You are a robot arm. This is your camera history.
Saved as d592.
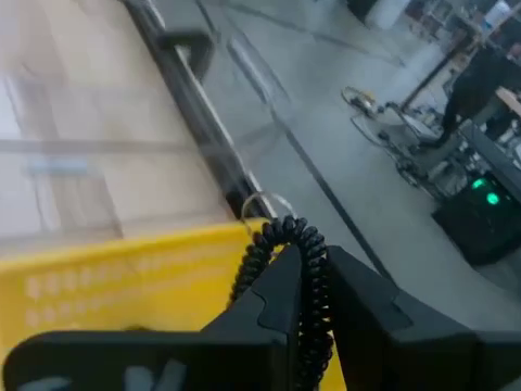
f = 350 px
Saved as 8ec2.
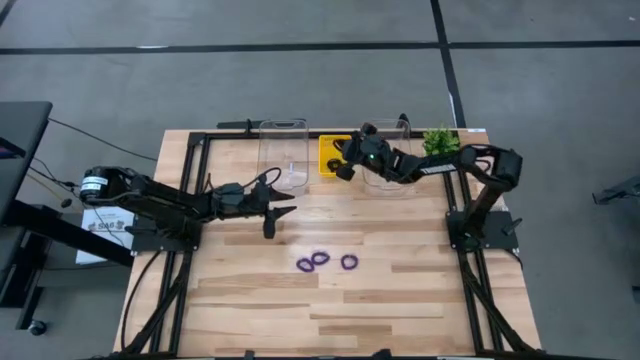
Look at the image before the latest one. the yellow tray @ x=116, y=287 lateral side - Left
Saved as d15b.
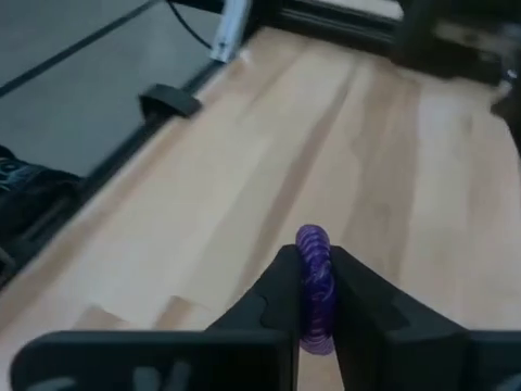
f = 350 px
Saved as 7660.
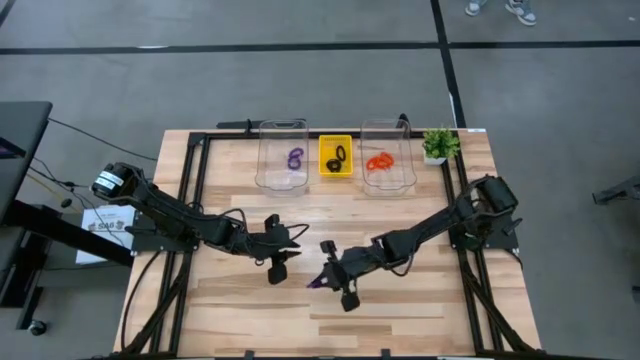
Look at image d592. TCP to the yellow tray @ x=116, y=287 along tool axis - 6.2 centimetres
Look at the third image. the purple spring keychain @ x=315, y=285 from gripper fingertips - 2.0 centimetres
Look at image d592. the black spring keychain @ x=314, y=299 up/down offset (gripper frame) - Down: 0.5 centimetres
